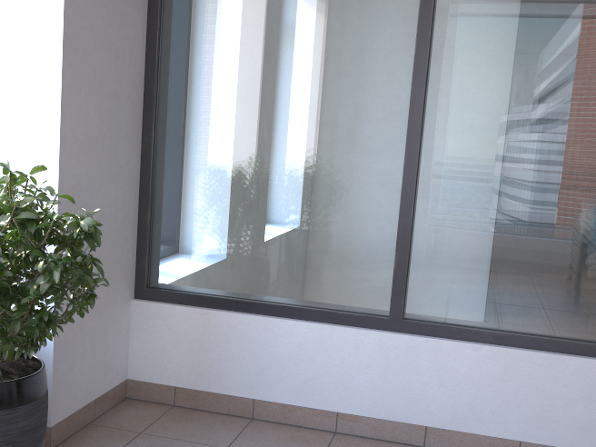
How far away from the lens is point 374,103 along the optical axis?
3607 mm

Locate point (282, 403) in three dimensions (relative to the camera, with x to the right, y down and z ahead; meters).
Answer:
(-0.07, 0.85, 3.75)

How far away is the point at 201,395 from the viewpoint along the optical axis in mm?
3830

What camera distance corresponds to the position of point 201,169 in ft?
12.5

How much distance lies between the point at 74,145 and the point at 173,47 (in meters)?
0.84

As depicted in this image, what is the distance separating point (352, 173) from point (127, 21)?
120cm

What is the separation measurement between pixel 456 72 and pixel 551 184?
618mm

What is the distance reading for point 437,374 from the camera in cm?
358

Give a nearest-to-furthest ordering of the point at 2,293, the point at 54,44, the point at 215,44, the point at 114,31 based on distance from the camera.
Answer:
1. the point at 2,293
2. the point at 54,44
3. the point at 114,31
4. the point at 215,44

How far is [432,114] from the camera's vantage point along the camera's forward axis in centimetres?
356

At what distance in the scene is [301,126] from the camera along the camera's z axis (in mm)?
3685

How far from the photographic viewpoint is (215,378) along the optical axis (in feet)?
12.5

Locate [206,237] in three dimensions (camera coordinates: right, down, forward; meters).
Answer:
(-0.44, 0.07, 3.82)

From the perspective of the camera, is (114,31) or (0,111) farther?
(114,31)

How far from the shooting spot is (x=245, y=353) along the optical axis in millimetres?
3762

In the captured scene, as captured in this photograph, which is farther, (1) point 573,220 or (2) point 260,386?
(2) point 260,386

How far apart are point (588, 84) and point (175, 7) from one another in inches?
72.2

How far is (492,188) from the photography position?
353 cm

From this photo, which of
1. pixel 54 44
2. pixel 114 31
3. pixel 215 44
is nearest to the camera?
pixel 54 44

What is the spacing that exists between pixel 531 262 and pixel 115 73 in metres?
1.96

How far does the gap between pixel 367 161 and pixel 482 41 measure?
27.0 inches

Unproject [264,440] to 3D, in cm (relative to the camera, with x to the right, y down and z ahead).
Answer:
(-15, 96, 353)

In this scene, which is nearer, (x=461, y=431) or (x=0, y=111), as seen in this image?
(x=0, y=111)
